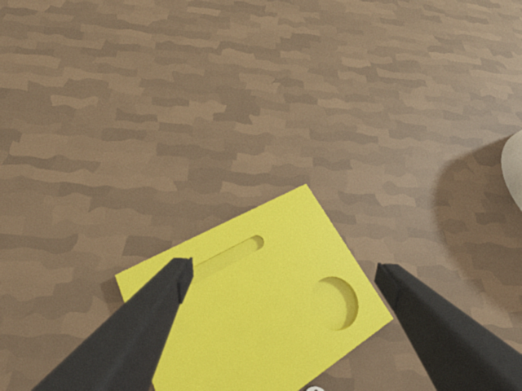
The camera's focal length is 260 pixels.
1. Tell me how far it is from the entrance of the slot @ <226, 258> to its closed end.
4 millimetres
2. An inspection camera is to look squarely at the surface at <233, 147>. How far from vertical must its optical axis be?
0°
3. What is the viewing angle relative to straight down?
24°
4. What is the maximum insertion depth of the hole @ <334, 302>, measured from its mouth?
6 millimetres
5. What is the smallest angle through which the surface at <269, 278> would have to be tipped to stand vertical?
90°
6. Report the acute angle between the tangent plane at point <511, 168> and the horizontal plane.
89°
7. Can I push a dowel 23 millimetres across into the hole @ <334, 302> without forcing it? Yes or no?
Yes
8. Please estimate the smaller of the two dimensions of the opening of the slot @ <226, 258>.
12 millimetres
